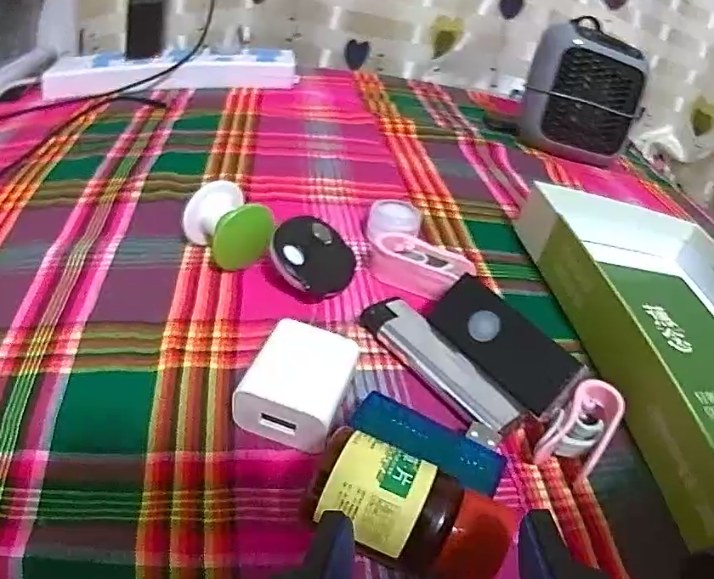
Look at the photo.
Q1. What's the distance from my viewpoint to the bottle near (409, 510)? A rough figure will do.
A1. Maybe 12 centimetres.

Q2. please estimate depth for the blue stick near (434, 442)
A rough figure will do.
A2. I'd estimate 16 centimetres.

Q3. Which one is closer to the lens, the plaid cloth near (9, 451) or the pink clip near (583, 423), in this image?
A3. The plaid cloth is closer to the camera.

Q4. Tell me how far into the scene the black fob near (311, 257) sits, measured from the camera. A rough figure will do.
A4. About 23 centimetres from the camera.

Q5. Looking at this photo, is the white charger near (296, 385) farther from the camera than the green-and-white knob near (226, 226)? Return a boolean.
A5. False

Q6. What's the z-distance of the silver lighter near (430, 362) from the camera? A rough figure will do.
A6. 20 centimetres from the camera.

